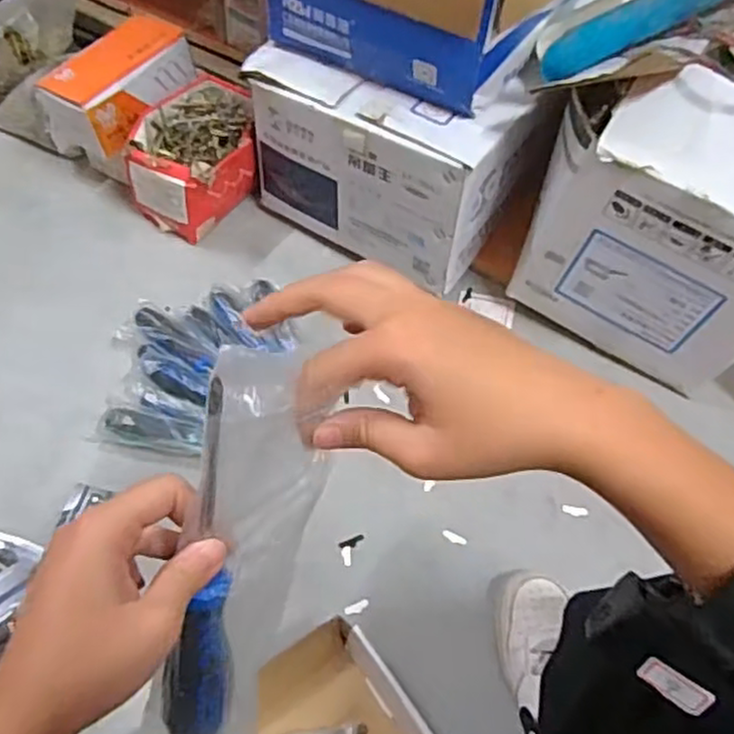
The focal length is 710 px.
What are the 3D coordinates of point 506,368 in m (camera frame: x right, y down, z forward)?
(0.049, -0.001, 0.263)

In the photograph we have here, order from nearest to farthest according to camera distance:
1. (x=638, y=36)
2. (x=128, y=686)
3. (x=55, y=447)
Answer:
1. (x=128, y=686)
2. (x=638, y=36)
3. (x=55, y=447)

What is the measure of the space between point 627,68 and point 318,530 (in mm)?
526

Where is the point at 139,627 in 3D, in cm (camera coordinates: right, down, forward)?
(-8.7, 9.6, 27.1)

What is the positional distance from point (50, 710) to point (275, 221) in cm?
78.7

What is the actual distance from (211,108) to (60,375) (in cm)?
39.2

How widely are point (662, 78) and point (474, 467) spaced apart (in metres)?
0.568

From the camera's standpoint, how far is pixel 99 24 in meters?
1.027

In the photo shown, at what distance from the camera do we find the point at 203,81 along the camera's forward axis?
92.6 cm

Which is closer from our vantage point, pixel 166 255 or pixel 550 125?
pixel 550 125

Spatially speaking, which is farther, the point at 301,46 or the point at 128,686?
the point at 301,46

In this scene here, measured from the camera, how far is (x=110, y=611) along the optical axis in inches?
10.57

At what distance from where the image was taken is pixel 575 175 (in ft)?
2.381

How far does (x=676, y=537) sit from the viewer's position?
0.837ft

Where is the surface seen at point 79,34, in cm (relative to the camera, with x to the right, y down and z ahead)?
(-44.6, -51.6, 103.1)

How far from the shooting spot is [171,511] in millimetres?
305

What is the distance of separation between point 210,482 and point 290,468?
0.109 ft

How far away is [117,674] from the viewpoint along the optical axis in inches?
10.32

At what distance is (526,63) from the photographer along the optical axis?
77.7 centimetres

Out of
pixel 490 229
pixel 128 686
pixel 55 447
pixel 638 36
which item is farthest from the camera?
pixel 490 229

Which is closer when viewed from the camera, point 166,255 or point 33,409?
point 33,409

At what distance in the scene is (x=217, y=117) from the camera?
0.894 meters

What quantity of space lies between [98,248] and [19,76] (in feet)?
1.156
